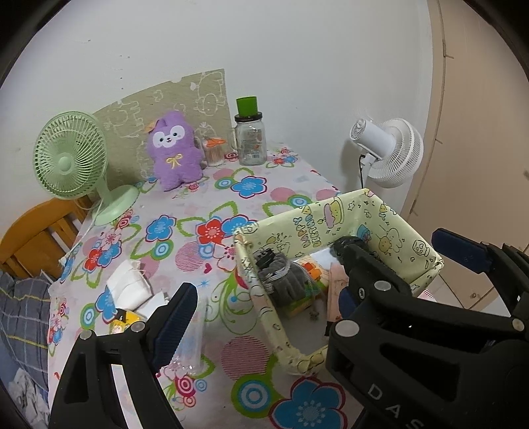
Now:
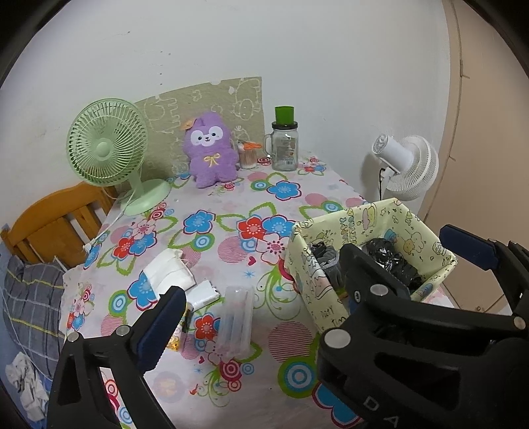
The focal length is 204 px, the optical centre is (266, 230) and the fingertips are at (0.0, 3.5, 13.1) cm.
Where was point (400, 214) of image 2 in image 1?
[372, 207]
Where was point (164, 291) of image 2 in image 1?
[122, 304]
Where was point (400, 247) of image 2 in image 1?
[375, 245]
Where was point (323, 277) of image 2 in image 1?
[259, 295]
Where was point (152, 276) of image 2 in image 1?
[113, 288]
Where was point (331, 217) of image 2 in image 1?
[281, 218]
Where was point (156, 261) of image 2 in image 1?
[117, 273]
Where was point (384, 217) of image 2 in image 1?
[354, 211]
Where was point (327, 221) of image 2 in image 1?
[276, 223]
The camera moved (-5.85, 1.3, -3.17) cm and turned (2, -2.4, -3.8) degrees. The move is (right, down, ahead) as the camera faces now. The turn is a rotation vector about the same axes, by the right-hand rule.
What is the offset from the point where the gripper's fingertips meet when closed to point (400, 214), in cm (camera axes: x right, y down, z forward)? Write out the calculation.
In image 1: (372, 207)
Lens distortion: too large to triangulate
Depth ≈ 27.6 cm
Right of the camera ≈ 21.5 cm
Down from the camera ≈ -2.7 cm
From the fingertips = (right, down, depth) - fingertips = (21.5, -2.7, 27.6) - (0.0, 3.5, 13.1) = (21.5, -6.2, 14.5) cm
Would closing now pinch that exact spot? no
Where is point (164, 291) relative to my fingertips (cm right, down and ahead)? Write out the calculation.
In image 1: (122, 304)
Lens distortion: too large to triangulate
Depth ≈ 27.3 cm
Right of the camera ≈ -15.7 cm
Down from the camera ≈ 9.3 cm
From the fingertips = (right, down, depth) - fingertips = (-15.7, 9.3, 27.3) - (0.0, 3.5, 13.1) = (-15.7, 5.8, 14.2) cm
Would closing now pinch that exact spot? no
